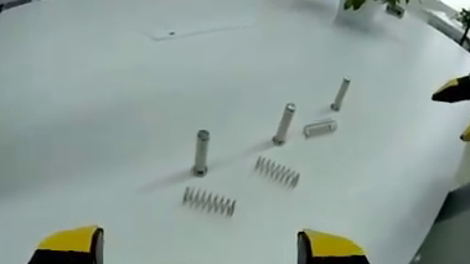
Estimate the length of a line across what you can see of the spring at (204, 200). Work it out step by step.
Physical size ≈ 5.4 cm
Edges: (183, 195), (235, 209)
Apparent size = √((235 − 183)² + (209 − 195)²) = 54 px
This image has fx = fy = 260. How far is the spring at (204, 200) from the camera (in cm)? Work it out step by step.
Depth = focal length × physical size ÷ apparent size = 260 × 5.4 ÷ 54 = 26.0 cm
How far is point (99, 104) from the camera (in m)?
0.36
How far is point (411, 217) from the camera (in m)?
0.23
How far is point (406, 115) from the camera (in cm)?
39.7
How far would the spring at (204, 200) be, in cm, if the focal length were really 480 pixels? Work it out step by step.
Depth = focal length × physical size ÷ apparent size = 480 × 5.4 ÷ 54 = 48.0 cm
